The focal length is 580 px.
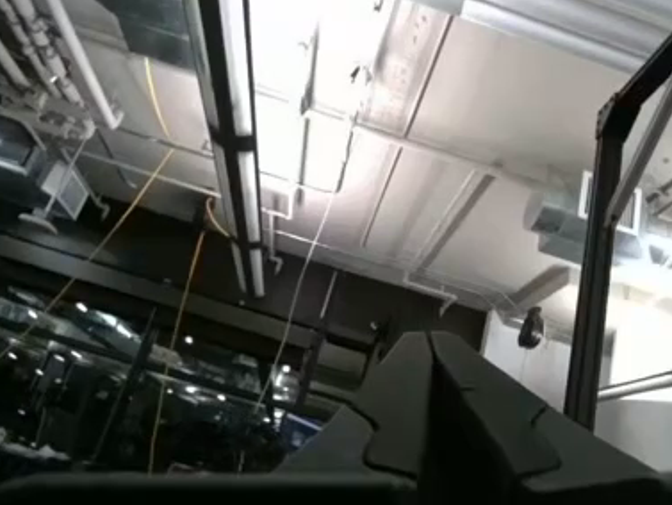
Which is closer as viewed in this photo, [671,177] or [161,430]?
[671,177]

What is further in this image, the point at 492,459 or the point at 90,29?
the point at 90,29

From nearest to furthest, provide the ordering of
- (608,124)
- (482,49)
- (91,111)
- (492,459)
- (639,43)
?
(492,459) < (608,124) < (639,43) < (482,49) < (91,111)

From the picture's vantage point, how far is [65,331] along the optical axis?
13.280 feet

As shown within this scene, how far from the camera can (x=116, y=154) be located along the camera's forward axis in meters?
3.87

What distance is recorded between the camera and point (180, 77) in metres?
2.94

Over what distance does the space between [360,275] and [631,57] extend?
114.41 inches

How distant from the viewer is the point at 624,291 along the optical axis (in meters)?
3.26

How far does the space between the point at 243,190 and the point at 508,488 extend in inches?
105.87

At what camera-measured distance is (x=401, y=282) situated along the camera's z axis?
4.19 meters

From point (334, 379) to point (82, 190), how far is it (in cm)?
225.2

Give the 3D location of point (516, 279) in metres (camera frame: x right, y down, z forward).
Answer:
(1.197, 0.178, 3.746)

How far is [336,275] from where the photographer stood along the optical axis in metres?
4.38

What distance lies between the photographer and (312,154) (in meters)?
3.19

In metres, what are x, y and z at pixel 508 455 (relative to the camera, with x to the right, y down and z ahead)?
(0.019, 0.022, 0.061)

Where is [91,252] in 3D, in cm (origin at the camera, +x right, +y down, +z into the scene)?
(-175.1, 0.2, 428.9)

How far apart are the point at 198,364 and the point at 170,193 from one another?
1207mm

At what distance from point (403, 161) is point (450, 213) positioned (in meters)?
0.47

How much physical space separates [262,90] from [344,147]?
511 mm

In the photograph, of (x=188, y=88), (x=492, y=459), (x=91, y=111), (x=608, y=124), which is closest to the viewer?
(x=492, y=459)

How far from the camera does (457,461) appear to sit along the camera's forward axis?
0.08 metres

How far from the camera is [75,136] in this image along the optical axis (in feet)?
11.53

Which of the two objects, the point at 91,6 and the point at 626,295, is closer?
the point at 91,6
